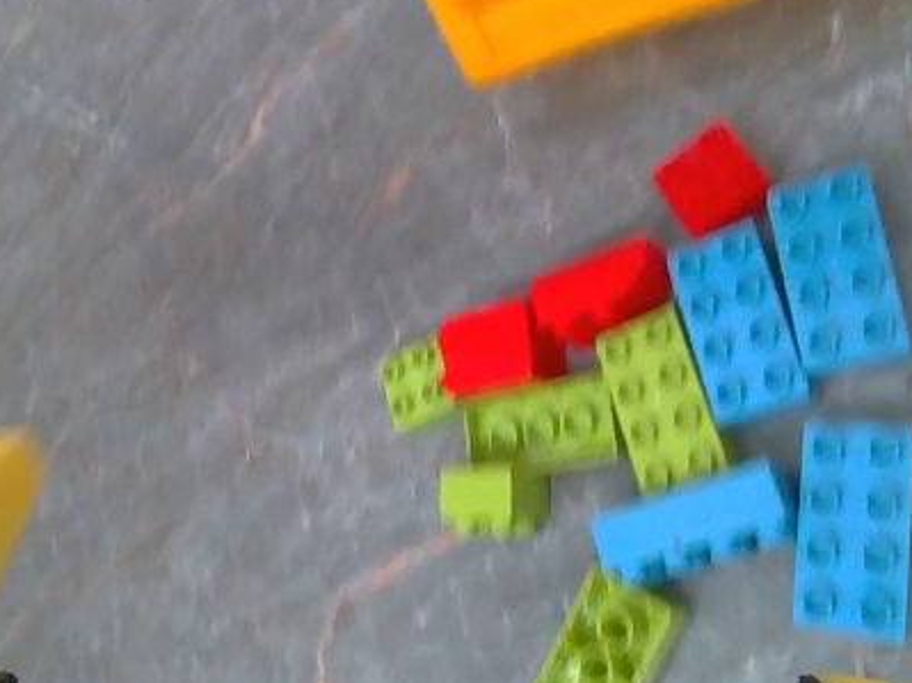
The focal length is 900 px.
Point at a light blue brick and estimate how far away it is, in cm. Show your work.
Pixel: (856, 510)
Edges: (849, 634), (861, 424)
Size in the image = √((861 - 849)² + (634 - 424)²) = 210 px
Actual size ≈ 6.4 cm
Depth = focal length × actual size / size in the image = 900 × 6.4 / 210 = 27.4 cm
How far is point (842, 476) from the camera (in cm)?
27.6
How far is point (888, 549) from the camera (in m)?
0.263
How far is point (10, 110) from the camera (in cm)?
66.7
